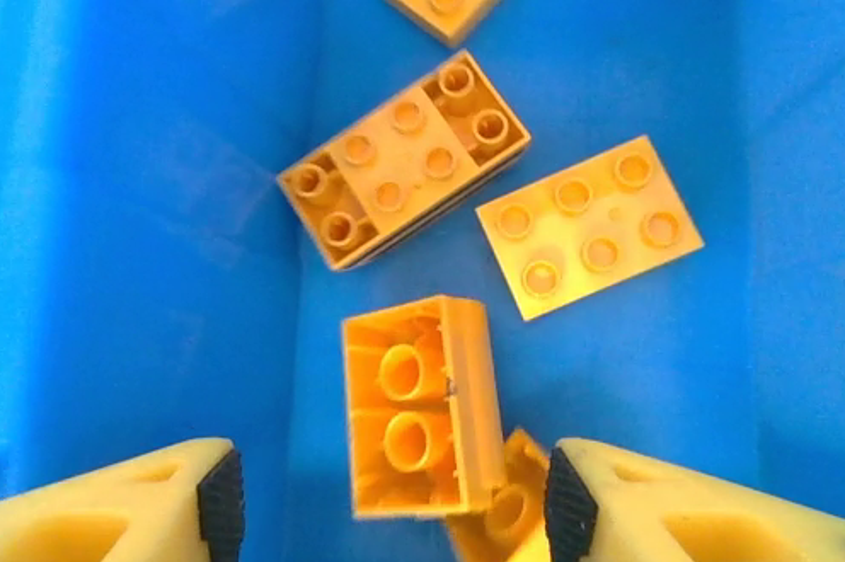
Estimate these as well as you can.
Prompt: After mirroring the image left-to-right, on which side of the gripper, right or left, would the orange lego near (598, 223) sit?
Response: Left

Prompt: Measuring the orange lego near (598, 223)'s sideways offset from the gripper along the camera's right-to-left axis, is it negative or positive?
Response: Negative

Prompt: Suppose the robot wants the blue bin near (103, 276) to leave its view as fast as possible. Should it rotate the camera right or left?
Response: Right

